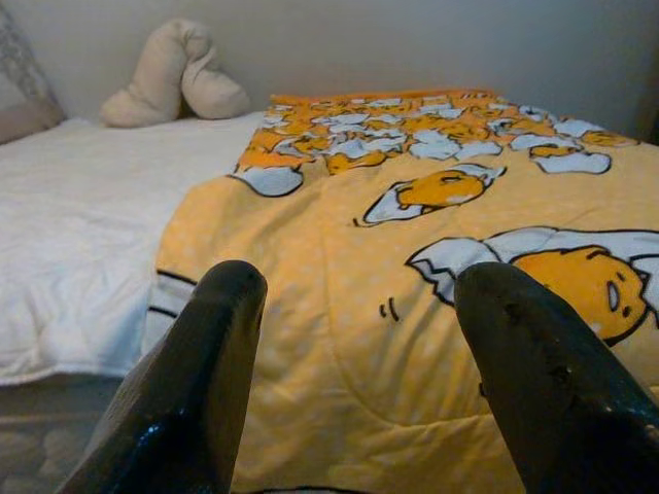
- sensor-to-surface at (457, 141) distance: 88.2 centimetres
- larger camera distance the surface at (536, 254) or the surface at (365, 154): The surface at (365, 154)
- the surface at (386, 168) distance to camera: 74.1 centimetres
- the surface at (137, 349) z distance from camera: 42.1 centimetres
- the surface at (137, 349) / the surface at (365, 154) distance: 55.8 centimetres
